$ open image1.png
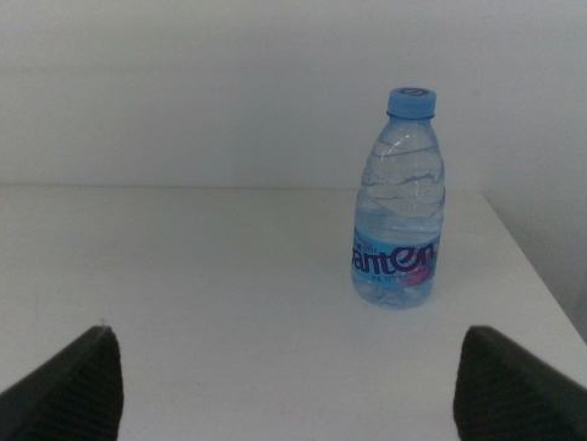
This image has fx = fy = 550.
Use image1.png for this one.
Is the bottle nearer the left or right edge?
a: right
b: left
a
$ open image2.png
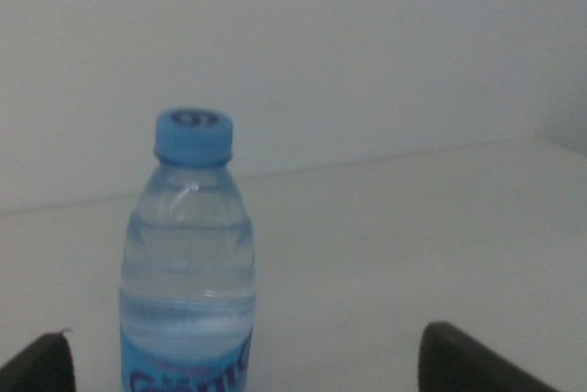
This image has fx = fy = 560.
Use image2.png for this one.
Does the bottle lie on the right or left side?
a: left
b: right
a
